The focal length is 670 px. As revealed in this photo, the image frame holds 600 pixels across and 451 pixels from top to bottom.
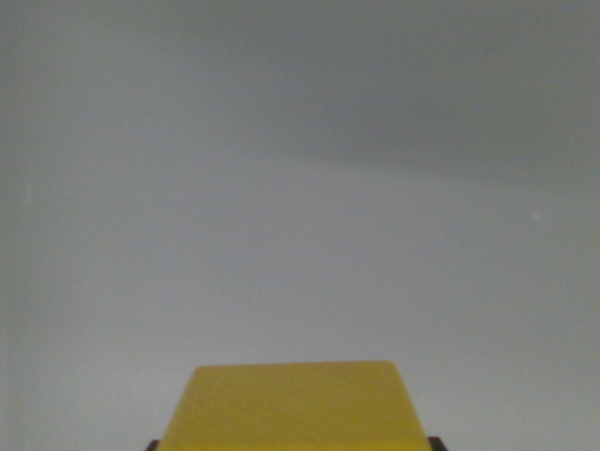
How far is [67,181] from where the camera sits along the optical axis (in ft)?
1.04

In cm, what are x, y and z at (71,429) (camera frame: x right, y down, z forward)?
(-11.0, 9.8, 32.9)

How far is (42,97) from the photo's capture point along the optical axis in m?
0.31

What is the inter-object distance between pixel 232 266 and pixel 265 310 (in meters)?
0.03

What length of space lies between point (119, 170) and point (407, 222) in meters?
0.14

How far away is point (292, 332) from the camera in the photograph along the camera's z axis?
1.073ft

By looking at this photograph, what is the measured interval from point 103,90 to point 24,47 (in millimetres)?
40

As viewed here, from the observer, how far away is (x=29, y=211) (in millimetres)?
319

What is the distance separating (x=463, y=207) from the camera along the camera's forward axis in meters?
0.32

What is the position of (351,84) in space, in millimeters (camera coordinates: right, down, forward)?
(24, -65, 316)

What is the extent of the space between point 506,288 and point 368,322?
0.223 feet

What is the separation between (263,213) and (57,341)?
0.12m

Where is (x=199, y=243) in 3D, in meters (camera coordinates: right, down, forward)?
(-0.048, 0.009, 0.322)

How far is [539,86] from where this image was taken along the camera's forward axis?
0.32 m

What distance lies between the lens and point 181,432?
0.377 feet

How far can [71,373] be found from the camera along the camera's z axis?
327 millimetres

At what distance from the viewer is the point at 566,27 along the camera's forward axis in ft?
1.03

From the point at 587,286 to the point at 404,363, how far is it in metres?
0.10
